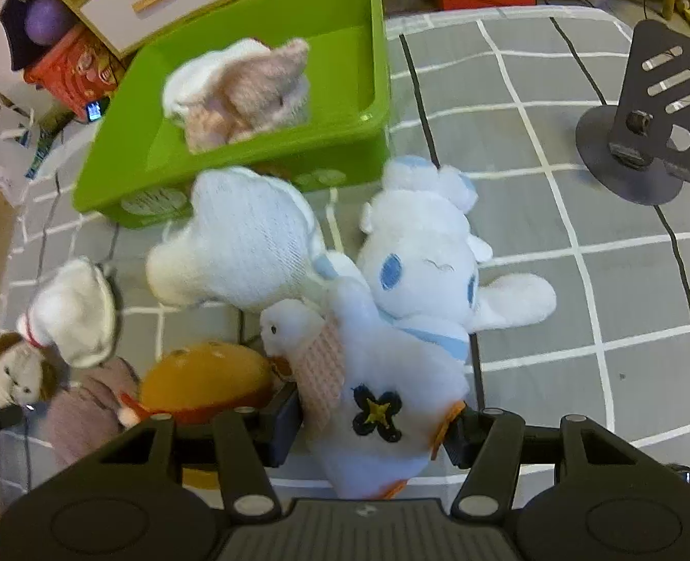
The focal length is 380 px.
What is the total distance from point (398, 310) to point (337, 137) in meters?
0.093

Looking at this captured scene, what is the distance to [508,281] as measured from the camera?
193 mm

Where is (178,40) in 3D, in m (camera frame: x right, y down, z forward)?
(-0.174, -0.249, 0.311)

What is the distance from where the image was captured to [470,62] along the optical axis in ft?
0.836

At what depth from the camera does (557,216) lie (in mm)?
201

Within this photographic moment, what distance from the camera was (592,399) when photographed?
6.47 inches

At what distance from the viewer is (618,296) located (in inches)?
6.91

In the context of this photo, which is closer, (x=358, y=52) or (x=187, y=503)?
(x=187, y=503)

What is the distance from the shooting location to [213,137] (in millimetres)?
226

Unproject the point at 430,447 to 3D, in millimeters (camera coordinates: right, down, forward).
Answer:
(26, 51, 107)

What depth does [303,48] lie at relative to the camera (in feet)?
0.583

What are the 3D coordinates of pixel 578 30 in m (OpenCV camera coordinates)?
(0.203, -0.229, 0.239)

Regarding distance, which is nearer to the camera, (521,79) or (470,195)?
(470,195)

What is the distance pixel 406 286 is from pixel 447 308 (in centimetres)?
2.1

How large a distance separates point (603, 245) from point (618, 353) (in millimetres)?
64

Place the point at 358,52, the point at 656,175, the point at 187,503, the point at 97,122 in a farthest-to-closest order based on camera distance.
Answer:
the point at 97,122 → the point at 358,52 → the point at 656,175 → the point at 187,503

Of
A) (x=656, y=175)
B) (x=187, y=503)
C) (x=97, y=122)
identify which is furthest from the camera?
(x=97, y=122)

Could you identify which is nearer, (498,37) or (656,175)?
(656,175)

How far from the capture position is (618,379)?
6.39 inches

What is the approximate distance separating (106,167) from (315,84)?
0.195 m

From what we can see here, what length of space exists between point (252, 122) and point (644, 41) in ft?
0.719

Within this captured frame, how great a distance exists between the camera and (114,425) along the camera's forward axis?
22.2 centimetres

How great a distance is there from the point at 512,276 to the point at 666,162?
0.120 meters
